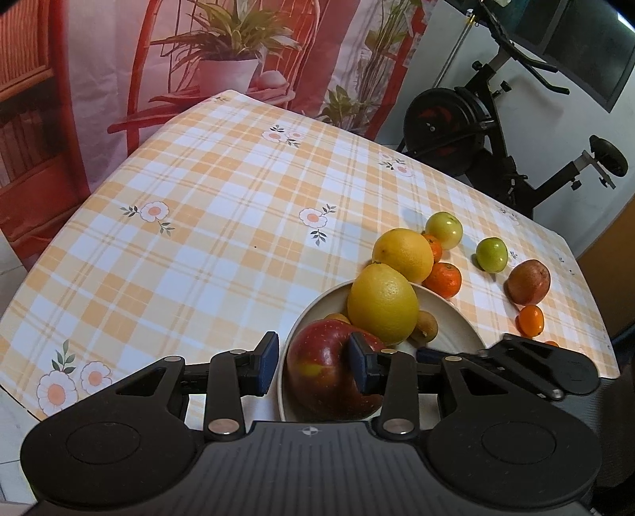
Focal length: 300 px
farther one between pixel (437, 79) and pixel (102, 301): Pixel (437, 79).
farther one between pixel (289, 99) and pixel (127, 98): Pixel (289, 99).
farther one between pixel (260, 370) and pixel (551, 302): Pixel (551, 302).
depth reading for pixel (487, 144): 113.4 cm.
